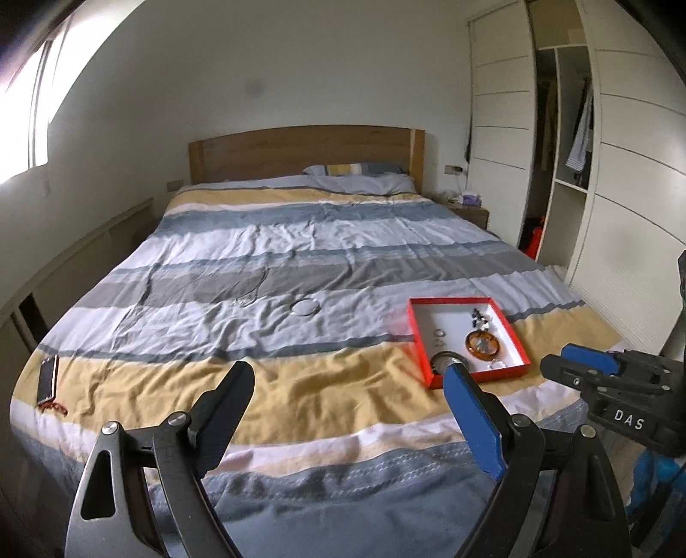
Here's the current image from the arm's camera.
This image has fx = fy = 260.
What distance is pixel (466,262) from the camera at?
78.8 cm or so.

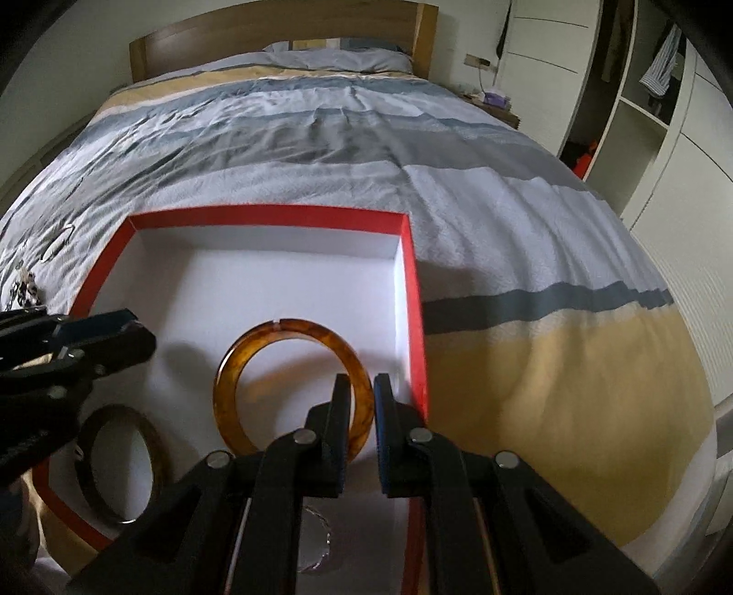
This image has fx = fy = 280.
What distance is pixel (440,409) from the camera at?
13.0 cm or so.

